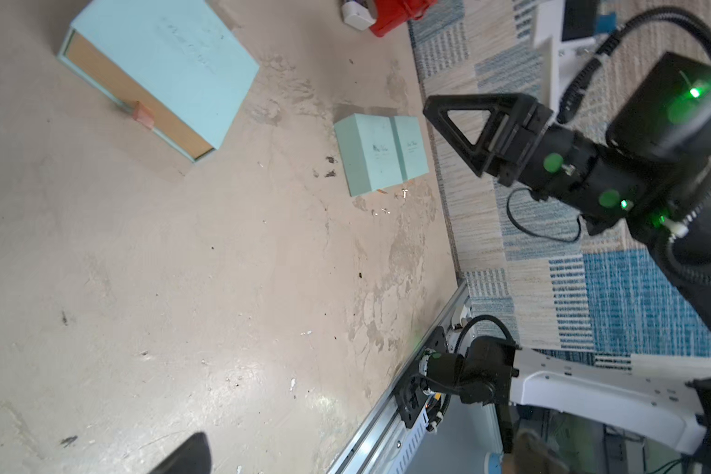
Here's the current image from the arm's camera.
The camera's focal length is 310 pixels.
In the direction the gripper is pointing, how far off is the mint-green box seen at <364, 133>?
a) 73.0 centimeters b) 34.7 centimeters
b) 34.7 centimeters
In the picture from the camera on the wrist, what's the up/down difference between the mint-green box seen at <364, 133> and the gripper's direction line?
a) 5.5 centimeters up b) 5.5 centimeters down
a) 5.5 centimeters up
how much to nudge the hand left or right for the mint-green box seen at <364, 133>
0.1 centimeters right
